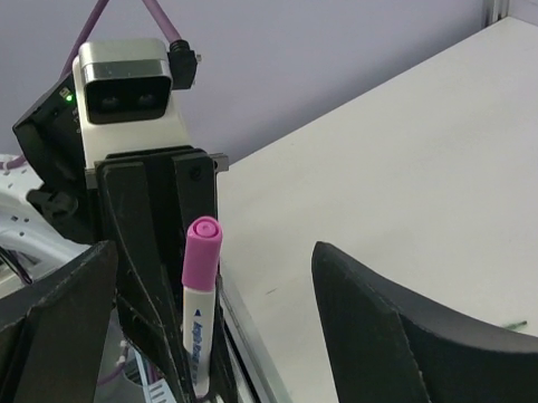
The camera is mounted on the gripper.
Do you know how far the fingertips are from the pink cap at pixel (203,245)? 0.6 cm, roughly.
